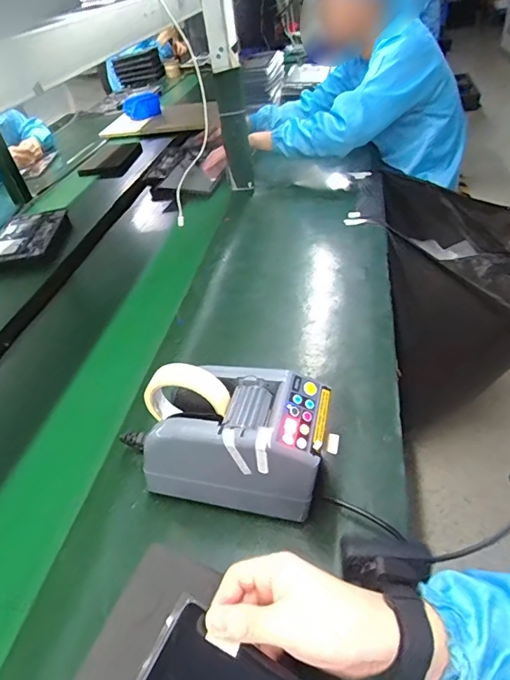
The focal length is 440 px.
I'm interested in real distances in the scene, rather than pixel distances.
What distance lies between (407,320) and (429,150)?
53.9 centimetres

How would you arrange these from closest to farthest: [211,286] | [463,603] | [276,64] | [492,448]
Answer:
[463,603] < [211,286] < [492,448] < [276,64]

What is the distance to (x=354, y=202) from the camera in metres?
1.075

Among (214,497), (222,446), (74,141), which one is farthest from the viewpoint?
(74,141)

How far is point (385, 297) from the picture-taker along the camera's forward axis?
0.805 metres

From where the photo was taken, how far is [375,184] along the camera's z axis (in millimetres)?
1146

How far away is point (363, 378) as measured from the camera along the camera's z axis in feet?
2.178

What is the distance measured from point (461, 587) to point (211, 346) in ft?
1.681

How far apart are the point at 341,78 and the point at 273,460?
1448mm

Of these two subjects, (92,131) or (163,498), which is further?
(92,131)

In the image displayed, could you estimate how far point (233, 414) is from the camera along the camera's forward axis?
471mm

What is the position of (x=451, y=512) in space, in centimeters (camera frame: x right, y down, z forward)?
(54.3, 47.8, 122.2)

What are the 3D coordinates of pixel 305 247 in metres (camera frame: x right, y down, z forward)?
(0.111, -0.205, 0.981)

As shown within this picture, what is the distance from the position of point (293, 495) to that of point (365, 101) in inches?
41.26

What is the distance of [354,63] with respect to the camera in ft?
4.948

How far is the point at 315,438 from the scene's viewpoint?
1.468 ft

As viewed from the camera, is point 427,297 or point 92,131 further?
point 92,131

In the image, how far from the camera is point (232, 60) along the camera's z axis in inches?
39.96

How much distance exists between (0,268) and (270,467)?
93.7cm

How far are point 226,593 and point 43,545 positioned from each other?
29.7 cm

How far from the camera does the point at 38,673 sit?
0.427m

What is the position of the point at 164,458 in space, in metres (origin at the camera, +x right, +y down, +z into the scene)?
(-0.100, 0.132, 0.490)

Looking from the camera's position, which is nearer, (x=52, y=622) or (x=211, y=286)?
(x=52, y=622)
